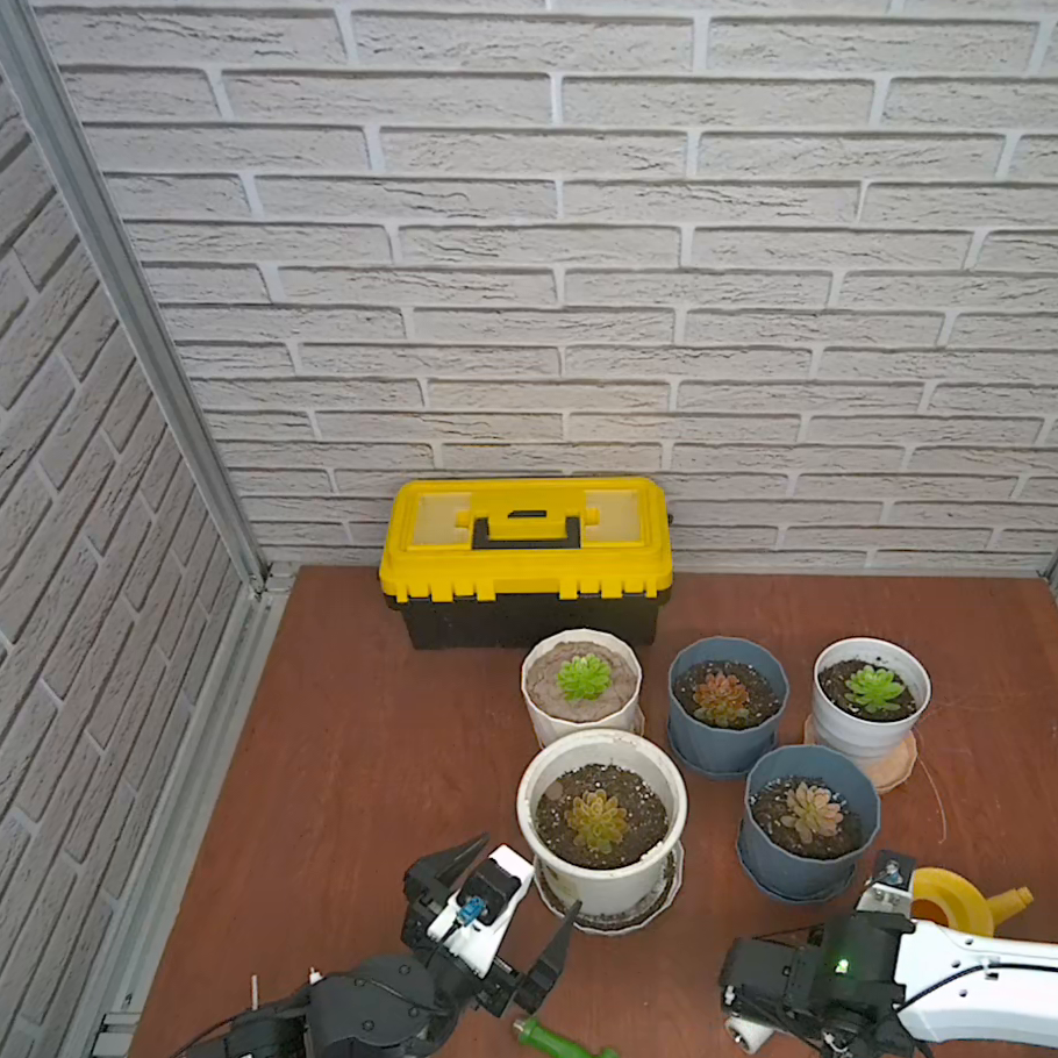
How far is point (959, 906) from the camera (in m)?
0.790
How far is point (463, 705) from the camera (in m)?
1.078
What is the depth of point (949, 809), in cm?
99.4
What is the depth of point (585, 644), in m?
1.008
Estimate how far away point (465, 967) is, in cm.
60.4
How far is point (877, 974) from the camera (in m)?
0.560
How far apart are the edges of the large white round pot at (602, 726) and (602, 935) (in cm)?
22.6
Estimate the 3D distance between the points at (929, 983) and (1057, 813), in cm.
56.2
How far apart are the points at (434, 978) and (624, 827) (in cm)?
35.6
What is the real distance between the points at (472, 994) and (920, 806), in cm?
60.9
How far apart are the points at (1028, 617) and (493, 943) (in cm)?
93.1
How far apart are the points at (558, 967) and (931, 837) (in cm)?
54.6
